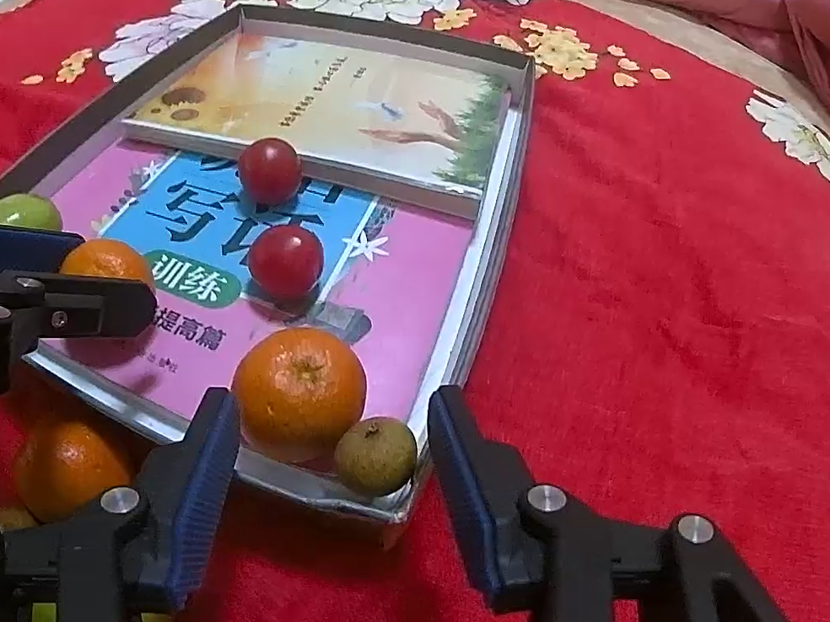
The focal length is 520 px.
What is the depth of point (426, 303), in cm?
20.5
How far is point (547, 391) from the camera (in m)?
0.17
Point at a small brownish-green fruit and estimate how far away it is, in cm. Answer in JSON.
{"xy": [378, 454], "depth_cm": 13.3}
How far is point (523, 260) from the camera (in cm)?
21.7
